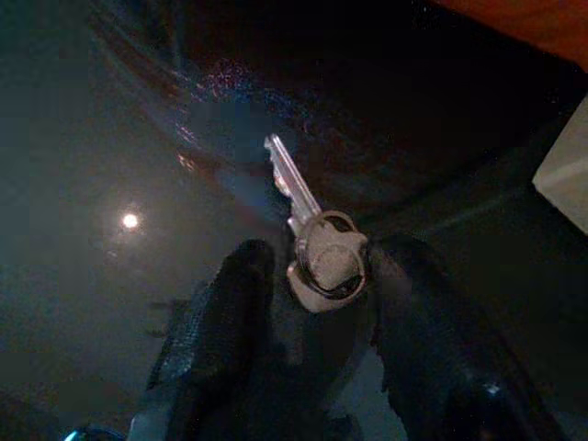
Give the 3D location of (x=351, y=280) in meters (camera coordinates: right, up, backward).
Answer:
(0.016, -0.018, -0.106)

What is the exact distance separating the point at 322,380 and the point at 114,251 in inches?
2.87

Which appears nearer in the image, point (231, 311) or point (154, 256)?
point (231, 311)

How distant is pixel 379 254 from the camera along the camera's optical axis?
0.310ft

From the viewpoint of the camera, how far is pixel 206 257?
0.113 m

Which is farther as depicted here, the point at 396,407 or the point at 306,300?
the point at 306,300

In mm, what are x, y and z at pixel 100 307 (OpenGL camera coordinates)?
(-55, -26, -106)

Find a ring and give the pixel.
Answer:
(345,219)

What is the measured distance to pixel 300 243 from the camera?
10.7 centimetres

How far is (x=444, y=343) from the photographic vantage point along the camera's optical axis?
2.42 inches

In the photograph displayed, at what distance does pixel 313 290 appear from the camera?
0.107m

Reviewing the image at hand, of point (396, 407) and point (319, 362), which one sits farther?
point (319, 362)

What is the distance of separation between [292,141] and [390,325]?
7.7 centimetres

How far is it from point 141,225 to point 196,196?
0.019 meters

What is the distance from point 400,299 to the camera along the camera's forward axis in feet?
0.247

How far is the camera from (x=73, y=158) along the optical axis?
4.64 inches

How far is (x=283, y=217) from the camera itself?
11.7cm
